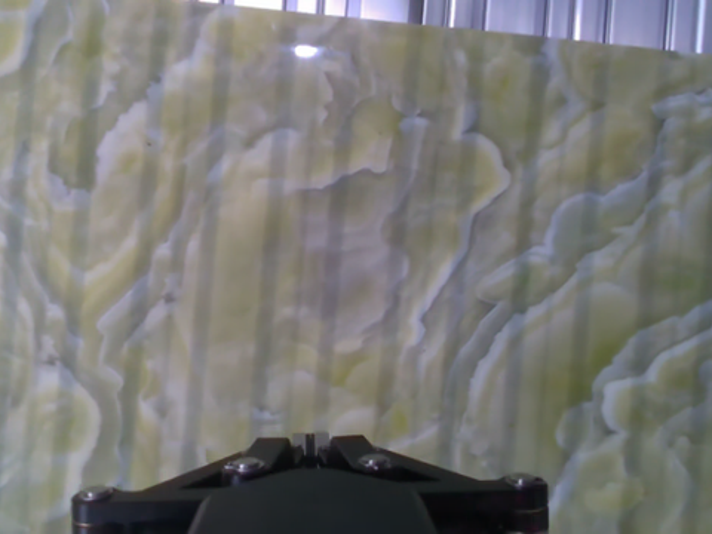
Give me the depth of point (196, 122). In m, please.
0.417
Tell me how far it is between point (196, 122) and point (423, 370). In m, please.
0.212
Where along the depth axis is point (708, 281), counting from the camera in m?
0.440
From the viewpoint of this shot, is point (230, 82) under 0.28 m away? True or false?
False.
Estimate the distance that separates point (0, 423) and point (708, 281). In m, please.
0.454
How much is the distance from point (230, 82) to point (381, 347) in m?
0.193
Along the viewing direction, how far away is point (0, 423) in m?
0.410
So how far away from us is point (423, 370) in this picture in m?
0.428
